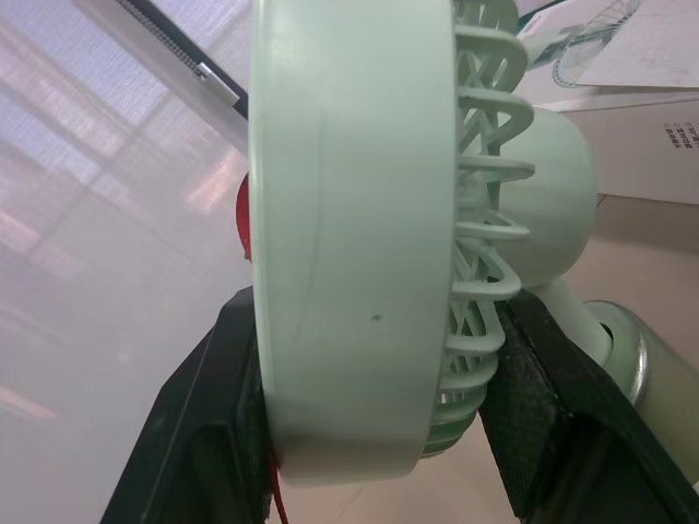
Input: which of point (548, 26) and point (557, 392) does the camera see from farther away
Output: Point (548, 26).
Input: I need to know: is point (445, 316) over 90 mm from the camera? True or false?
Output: False.
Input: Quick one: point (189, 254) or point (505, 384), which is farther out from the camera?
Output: Point (189, 254).
